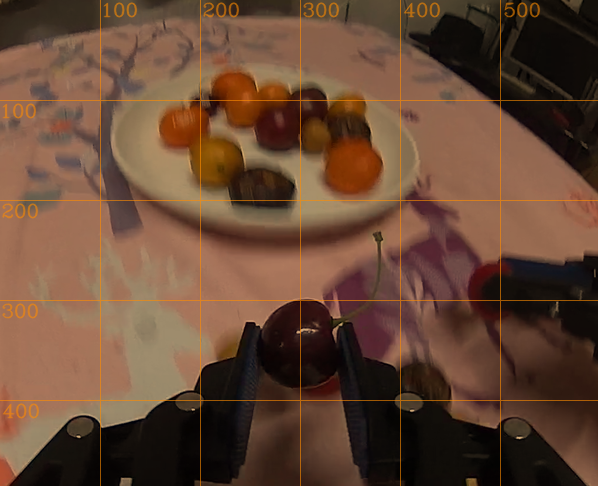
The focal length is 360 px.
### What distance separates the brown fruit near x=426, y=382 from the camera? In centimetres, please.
15.8 cm

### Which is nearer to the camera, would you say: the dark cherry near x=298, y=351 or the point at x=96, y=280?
the dark cherry near x=298, y=351

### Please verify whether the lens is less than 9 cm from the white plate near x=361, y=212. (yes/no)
no

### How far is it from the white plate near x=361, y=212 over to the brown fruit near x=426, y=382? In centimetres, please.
10.7 cm

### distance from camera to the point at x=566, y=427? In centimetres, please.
16.5 cm

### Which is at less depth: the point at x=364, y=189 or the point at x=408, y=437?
the point at x=408, y=437

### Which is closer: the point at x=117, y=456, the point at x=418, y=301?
the point at x=117, y=456

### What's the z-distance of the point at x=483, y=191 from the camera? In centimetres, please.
32.8 cm

